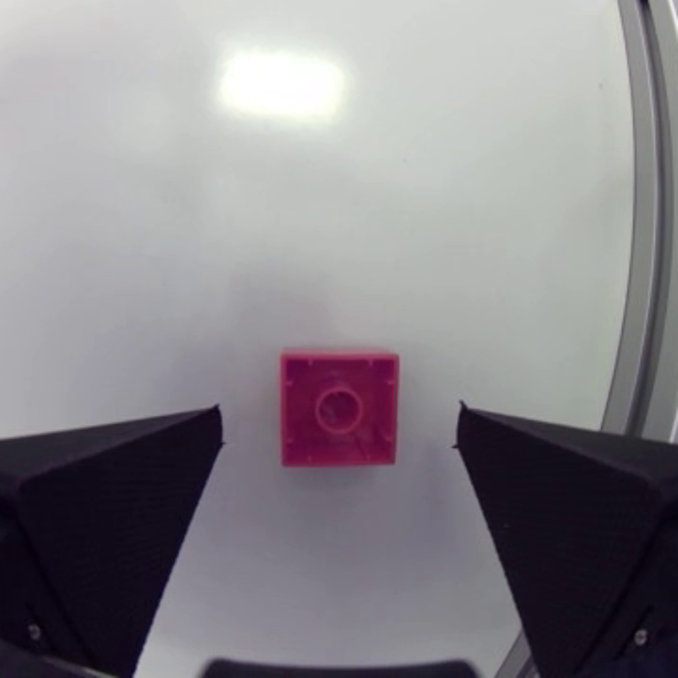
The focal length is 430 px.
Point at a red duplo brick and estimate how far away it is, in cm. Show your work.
Position in the image: (339, 407)
Endpoints: (279, 408), (396, 408)
Span in pixels = 396 - 279 = 117 px
Actual span ≈ 3.2 cm
Depth = focal length · actual span / span in pixels = 430 · 3.2 / 117 = 11.8 cm
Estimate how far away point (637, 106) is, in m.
0.143
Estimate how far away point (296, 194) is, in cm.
13.3
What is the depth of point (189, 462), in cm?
8.9
